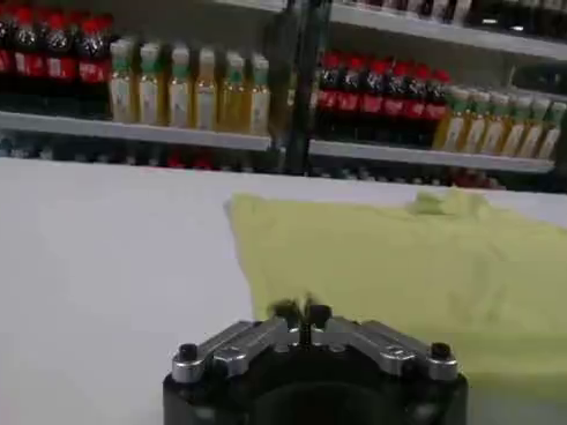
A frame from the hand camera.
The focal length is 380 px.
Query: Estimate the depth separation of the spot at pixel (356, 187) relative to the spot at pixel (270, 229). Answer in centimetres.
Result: 16.9 cm.
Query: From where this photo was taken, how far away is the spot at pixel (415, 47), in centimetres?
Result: 137.6 cm.
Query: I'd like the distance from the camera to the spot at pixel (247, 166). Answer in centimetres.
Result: 124.9 cm.
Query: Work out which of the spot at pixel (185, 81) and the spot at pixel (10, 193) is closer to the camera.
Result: The spot at pixel (10, 193).
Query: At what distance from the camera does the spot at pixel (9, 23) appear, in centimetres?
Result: 88.7 cm.
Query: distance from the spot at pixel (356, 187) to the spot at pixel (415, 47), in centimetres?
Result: 101.2 cm.
